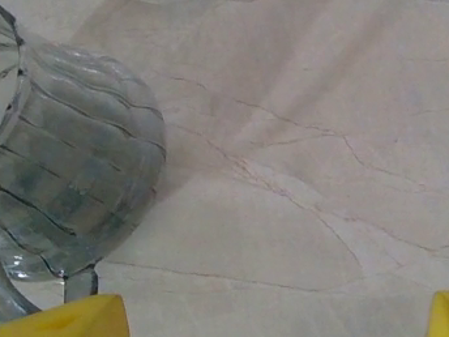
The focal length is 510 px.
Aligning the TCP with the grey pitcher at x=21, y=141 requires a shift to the left.
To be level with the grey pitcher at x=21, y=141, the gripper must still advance 0.078 m.
